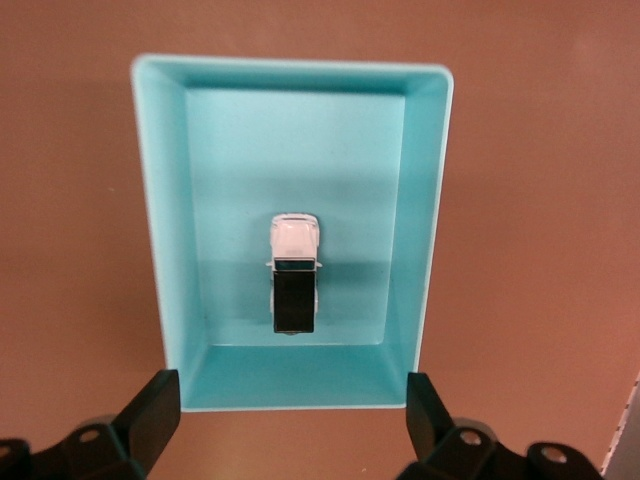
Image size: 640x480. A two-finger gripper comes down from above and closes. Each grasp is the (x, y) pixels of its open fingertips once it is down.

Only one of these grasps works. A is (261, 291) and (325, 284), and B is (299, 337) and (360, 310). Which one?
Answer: A

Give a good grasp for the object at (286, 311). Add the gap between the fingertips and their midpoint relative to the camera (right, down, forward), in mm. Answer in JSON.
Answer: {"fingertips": [[262, 270], [325, 270]], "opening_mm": 67, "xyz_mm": [-30, 31, 413]}

